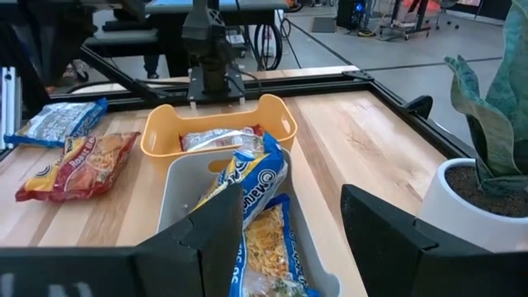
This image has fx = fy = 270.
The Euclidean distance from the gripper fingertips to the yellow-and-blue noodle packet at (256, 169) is 117 mm.
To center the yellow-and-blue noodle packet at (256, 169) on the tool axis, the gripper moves 19 mm left and 38 mm down.
